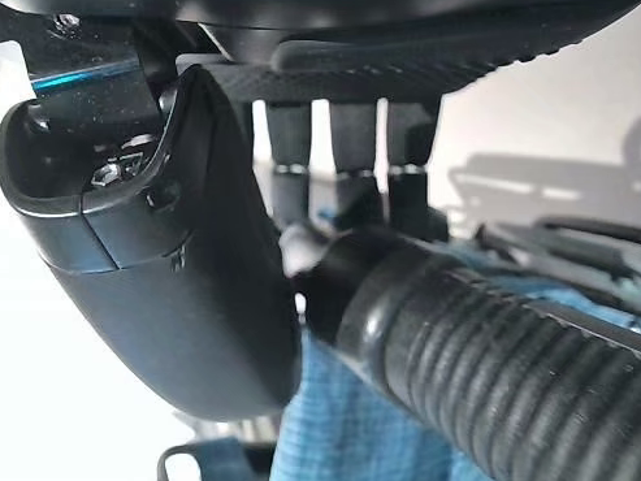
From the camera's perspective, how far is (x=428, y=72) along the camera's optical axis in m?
0.083

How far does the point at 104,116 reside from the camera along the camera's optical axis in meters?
0.059

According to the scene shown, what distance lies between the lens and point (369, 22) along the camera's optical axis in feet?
0.189

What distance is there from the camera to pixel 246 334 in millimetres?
77

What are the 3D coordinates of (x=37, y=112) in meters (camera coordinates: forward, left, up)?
(0.061, 0.046, 0.021)

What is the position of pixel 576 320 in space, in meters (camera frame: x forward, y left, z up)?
(0.069, -0.043, -0.014)

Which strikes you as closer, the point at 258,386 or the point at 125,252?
the point at 125,252

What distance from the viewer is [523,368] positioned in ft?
0.214

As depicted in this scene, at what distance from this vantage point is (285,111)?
13.7cm

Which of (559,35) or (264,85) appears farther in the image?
(264,85)

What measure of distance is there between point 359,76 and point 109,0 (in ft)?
0.172

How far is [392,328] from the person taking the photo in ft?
0.270

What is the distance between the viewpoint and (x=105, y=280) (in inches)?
2.50

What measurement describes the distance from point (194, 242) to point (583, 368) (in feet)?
0.206

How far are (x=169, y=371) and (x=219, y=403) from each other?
15mm

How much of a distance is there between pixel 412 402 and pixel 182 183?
6.0cm

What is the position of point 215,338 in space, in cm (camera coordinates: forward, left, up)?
(7.5, 2.0, -1.9)

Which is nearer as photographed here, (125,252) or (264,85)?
(125,252)

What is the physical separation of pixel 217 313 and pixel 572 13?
0.250 ft

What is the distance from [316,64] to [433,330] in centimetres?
5.4

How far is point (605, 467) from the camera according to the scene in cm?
5.3
